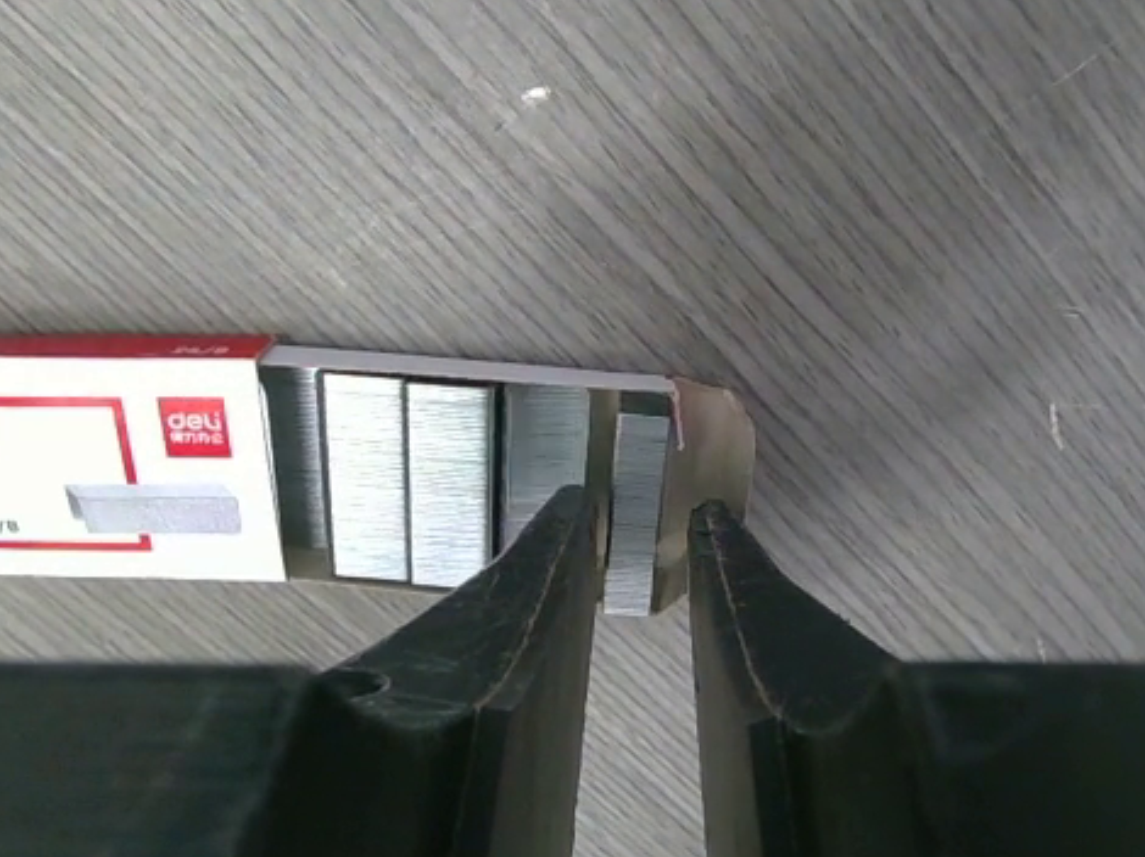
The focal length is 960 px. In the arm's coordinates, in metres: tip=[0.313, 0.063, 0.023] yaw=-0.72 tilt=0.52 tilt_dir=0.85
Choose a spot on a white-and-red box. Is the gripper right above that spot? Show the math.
White-and-red box: at (15, 444)
Where the gripper would land: (639, 502)
Gap right in the picture ≈ -0.094 m
Gap up in the picture ≈ 0.013 m
Picture right, in the arm's axes = (cos(yaw), sin(yaw)) = (cos(-0.72), sin(-0.72)) = (0.752, -0.659)
Picture up, in the arm's axes = (-sin(yaw), cos(yaw)) = (0.659, 0.752)
Move = gap right · picture right + gap up · picture up = -0.094 · (0.752, -0.659) + 0.013 · (0.659, 0.752) = (-0.062, 0.072) m
Goal = tip + move = (0.313, 0.063) + (-0.062, 0.072) = (0.251, 0.135) m
Distance to move = √((-0.062)² + 0.072²) = 0.095 m
Lined up (within 0.02 m)? 0.095 ≥ 0.02, so no
